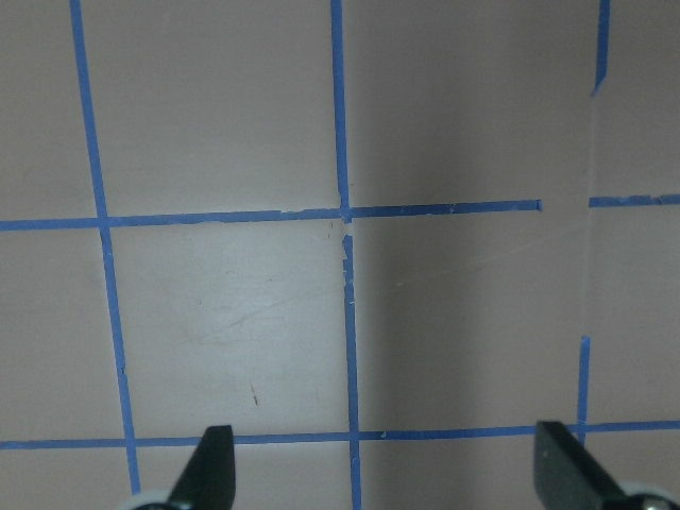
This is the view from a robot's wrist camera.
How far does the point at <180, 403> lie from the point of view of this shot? 51.9 cm
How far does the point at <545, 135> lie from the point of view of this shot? 46.3 cm
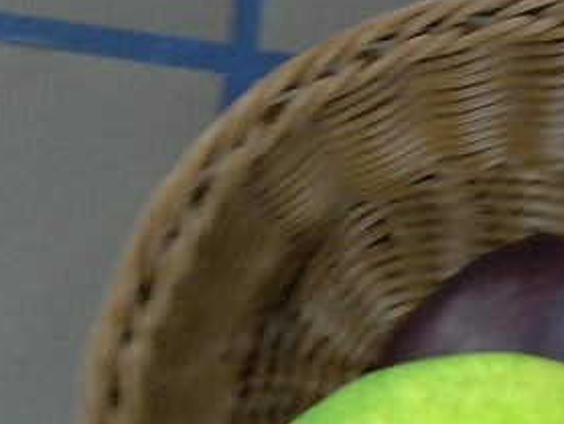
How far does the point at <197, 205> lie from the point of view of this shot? 24.7 cm
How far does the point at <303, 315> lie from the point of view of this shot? 29.8 cm
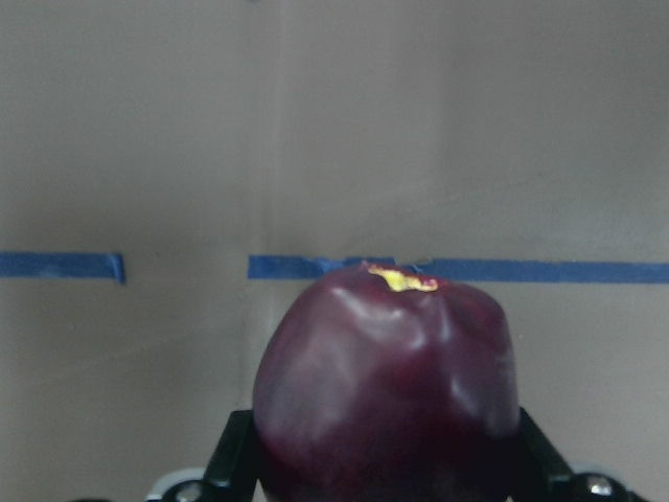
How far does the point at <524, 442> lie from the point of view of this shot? 12.8 cm
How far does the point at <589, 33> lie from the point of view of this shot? 19.3 cm
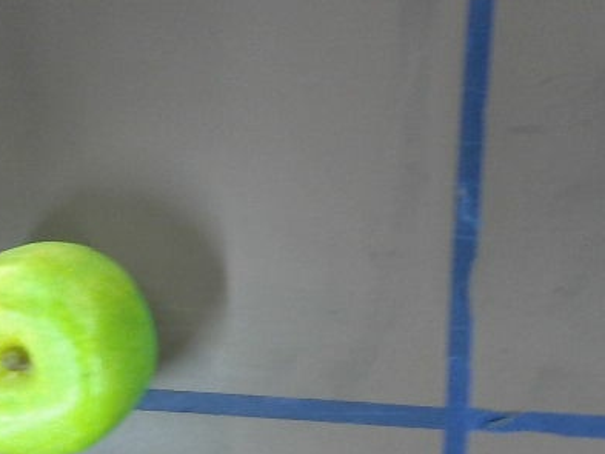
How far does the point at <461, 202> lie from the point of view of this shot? 28.5 cm
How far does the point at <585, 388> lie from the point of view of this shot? 29.1 cm
